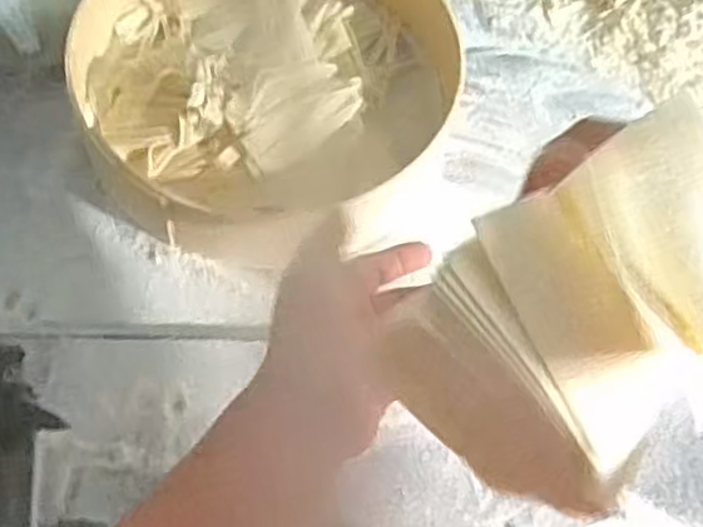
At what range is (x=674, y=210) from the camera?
264mm

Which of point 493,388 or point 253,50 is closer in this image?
point 493,388

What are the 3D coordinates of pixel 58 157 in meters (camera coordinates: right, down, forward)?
(-0.229, -0.083, 0.635)

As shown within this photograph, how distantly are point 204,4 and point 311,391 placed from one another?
43.7 centimetres

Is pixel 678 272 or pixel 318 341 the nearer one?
pixel 678 272

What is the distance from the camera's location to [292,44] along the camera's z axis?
0.660 meters

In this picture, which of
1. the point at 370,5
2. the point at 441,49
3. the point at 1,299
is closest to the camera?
the point at 1,299

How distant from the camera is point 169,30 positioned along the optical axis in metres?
0.681

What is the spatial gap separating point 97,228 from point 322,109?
18.9cm

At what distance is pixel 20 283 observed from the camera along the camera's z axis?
0.584 meters

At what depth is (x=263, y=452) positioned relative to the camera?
356 mm

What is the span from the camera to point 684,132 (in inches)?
10.21

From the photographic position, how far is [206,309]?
589mm

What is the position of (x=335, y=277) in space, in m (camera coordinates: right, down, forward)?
(-0.008, 0.007, 0.408)

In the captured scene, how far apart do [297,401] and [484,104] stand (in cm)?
40.5

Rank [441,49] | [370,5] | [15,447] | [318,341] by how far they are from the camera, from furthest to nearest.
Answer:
[370,5] → [441,49] → [15,447] → [318,341]

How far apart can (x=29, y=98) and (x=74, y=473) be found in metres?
0.312

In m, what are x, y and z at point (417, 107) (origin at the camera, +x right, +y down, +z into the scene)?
(0.052, -0.125, 0.661)

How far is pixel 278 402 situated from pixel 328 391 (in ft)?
0.088

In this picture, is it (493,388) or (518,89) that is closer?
(493,388)

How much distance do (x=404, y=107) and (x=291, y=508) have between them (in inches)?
15.02

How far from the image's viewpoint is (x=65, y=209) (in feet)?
2.029

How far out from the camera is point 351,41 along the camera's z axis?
0.675m
